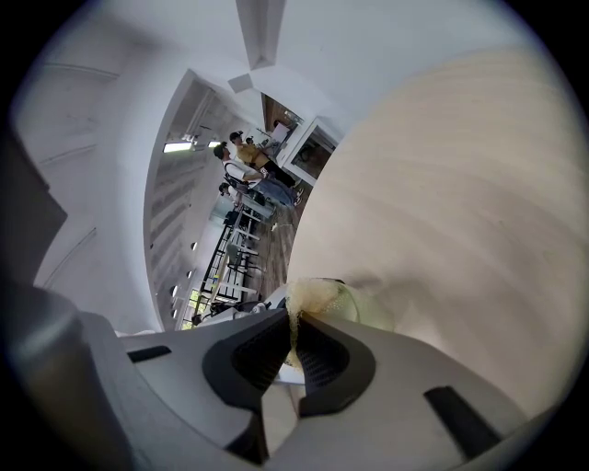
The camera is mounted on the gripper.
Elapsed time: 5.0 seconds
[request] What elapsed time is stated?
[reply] 5.0 seconds
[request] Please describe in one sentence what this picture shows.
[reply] A fisheye view from a gripper shows its dark, ridged fingers holding a pale yellow, porous-looking object beside a light wooden surface, with several people standing in a room in the background.
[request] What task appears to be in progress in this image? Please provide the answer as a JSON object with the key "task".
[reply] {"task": "gripping a soft, pale yellow object against a light wooden surface"}
[request] Estimate depth: pixel (245, 281).
[reply] ~2.97 metres
[request] Depth check: is pixel (329, 202) in front of pixel (172, 246) from the camera's point of view? True or false?
[reply] True
[request] Find the distance between pixel (338, 195) and the camera.
[reply] ~0.32 metres
[request] how much farther is pixel (330, 250) compared to the sponge at (309, 296)
[reply] ~0.16 metres
